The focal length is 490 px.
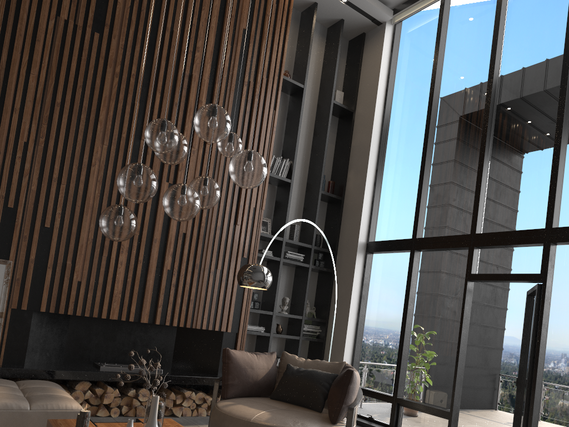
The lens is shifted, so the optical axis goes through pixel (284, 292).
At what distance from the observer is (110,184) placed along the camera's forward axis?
5188mm

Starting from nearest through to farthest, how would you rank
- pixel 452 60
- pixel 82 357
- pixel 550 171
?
pixel 550 171
pixel 82 357
pixel 452 60

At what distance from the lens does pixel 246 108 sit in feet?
20.0

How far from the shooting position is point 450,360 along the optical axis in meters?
5.72

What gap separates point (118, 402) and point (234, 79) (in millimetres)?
4035

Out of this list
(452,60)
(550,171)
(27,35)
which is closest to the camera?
(27,35)

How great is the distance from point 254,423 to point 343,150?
15.7 feet

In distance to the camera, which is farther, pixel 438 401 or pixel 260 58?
pixel 260 58

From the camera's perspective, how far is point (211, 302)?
5913mm

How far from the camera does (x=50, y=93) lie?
480 centimetres

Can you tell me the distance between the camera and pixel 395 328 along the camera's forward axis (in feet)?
21.2

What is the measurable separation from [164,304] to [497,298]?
725 centimetres

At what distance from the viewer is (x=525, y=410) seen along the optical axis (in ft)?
16.1

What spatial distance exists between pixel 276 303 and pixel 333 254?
49.2 inches

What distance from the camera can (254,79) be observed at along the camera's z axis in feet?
20.2

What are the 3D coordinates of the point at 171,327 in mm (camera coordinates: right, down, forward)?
(-1418, 432, 6099)

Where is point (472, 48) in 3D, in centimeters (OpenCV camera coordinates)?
(236, -306, 611)

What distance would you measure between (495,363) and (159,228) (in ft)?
25.1

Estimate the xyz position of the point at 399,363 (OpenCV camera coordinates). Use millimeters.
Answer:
(1469, 899, 6195)

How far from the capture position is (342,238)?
7.19 meters

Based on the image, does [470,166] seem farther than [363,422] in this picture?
No

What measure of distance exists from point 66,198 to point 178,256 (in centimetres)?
132

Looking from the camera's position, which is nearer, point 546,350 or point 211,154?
point 546,350
